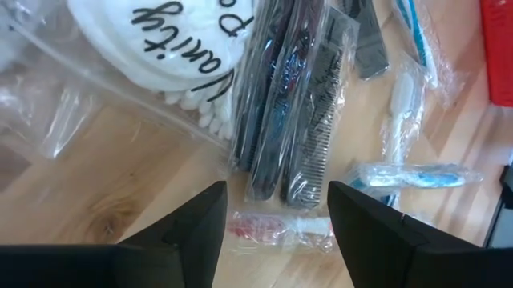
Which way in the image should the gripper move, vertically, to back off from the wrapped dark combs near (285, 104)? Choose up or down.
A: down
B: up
A
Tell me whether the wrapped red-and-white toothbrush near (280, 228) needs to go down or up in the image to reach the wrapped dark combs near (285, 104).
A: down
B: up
B
